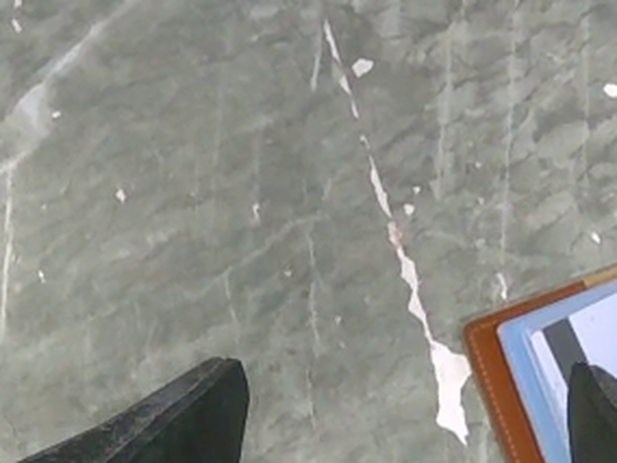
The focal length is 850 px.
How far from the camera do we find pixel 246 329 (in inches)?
12.19

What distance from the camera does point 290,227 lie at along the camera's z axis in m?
0.322

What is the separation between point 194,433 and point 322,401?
7.39 inches

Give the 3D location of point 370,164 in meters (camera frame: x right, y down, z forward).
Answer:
(0.025, -0.026, 0.334)

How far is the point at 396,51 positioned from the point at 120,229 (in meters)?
0.129

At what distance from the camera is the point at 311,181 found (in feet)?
1.075

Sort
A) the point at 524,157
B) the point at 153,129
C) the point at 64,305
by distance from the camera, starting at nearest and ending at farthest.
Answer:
the point at 64,305 < the point at 153,129 < the point at 524,157

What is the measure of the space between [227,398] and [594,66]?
27.9cm

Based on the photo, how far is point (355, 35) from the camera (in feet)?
1.135

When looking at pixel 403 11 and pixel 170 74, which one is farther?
pixel 403 11

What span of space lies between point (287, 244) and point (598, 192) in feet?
0.441

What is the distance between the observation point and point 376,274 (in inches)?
12.71

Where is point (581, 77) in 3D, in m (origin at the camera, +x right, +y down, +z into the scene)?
(0.118, -0.067, 0.361)

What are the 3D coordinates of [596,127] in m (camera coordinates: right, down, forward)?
(0.124, -0.045, 0.356)

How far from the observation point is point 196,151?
0.323m

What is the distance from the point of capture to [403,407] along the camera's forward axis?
12.28 inches

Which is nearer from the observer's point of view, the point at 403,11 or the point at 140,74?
the point at 140,74

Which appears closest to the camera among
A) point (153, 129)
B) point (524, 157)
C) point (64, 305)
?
point (64, 305)

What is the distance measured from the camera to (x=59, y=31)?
0.325 m

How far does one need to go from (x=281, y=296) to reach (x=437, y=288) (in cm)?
6.0

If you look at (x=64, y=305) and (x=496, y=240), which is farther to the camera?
(x=496, y=240)

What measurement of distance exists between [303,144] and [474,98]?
2.97 inches

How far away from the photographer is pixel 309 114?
33.4cm
